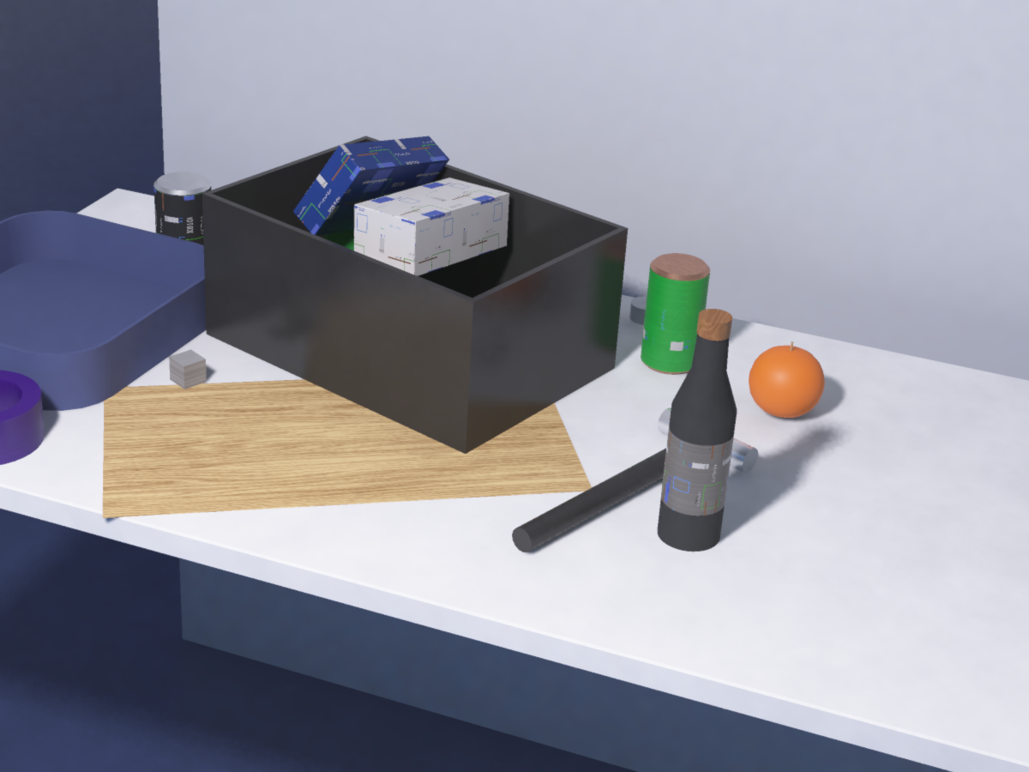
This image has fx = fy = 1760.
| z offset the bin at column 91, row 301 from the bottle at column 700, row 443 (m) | 0.4 |
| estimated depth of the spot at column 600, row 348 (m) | 1.9 |
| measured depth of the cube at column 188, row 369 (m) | 1.9 |
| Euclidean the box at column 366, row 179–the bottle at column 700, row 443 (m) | 0.5 |
